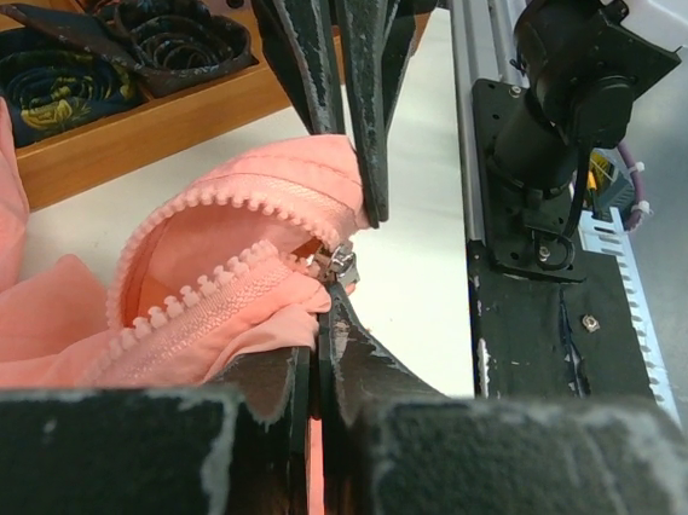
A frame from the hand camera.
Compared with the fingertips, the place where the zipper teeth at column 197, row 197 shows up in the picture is higher.
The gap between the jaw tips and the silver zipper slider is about 1.1 inches.
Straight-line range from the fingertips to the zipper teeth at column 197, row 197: 1.9 inches.
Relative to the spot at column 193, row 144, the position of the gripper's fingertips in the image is lower.
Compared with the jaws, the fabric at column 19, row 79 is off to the left.
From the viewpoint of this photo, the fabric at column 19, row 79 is 12.7 inches away.
